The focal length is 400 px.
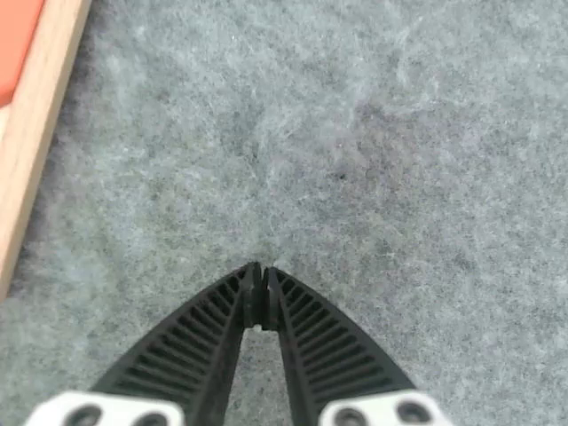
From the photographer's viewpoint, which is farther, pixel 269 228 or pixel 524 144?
pixel 524 144

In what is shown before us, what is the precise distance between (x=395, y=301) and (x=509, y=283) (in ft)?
0.18

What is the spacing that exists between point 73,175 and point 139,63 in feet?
0.15

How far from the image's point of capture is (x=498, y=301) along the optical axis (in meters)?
0.17

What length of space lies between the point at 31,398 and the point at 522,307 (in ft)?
0.60

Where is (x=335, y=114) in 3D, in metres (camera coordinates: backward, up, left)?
(-0.157, 0.039, -0.017)

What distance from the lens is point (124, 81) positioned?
137 millimetres

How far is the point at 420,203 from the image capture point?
0.535 feet

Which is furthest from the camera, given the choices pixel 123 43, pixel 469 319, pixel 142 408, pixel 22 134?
pixel 469 319

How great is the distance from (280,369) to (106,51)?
0.408ft

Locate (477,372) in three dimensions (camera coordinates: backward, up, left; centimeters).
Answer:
(-16.2, -6.4, -7.5)

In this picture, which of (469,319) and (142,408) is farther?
(469,319)

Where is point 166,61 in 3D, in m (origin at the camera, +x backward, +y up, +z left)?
(-0.142, 0.054, 0.044)

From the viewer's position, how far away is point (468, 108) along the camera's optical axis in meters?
0.17

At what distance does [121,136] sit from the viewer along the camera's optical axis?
0.442ft

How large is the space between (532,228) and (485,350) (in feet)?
0.19

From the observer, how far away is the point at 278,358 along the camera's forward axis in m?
0.14

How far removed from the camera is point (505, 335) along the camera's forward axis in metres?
0.17

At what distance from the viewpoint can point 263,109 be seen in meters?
0.15

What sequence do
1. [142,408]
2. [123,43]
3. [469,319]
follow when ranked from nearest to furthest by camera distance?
[142,408] < [123,43] < [469,319]

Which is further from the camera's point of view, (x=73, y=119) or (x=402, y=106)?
(x=402, y=106)

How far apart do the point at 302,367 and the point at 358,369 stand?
0.01 meters

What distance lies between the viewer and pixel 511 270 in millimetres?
171
